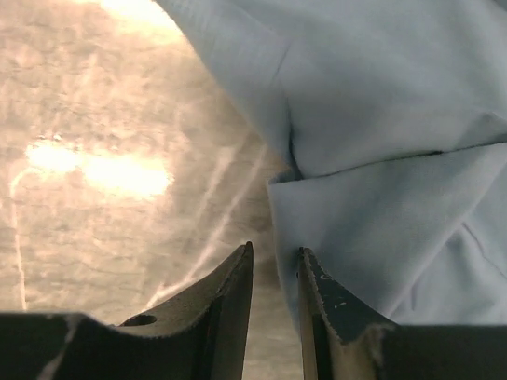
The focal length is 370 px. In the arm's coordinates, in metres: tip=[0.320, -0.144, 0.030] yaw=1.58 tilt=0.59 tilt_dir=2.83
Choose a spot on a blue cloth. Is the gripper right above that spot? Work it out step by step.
Blue cloth: pixel (422, 110)
Where the gripper would land: (268, 236)
Error right in the image ~ 0.064 m
Error up in the image ~ 0.056 m
Image right, in the arm's axes = (cos(yaw), sin(yaw)) = (cos(1.58), sin(1.58)) = (-0.009, 1.000)
Image up, in the arm's axes = (-sin(yaw), cos(yaw)) = (-1.000, -0.009)
Move = error right * image right + error up * image up = 0.064 * (-0.009, 1.000) + 0.056 * (-1.000, -0.009) = (-0.057, 0.063) m
Goal = tip + move = (0.320, -0.144) + (-0.057, 0.063) = (0.263, -0.081) m
Length of the move = sqrt((-0.057)**2 + 0.063**2) = 0.085 m
Lined up (within 0.02 m)? 0.085 >= 0.02, so no
